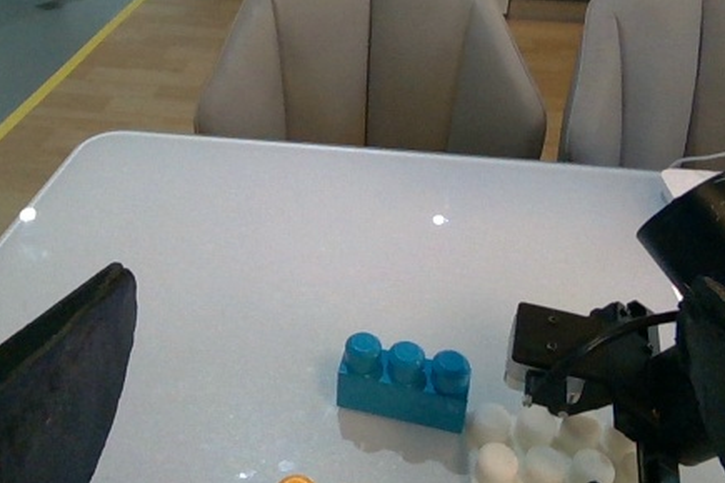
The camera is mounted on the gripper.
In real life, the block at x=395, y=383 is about 9 centimeters long.
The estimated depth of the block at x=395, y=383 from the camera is 47 centimeters.
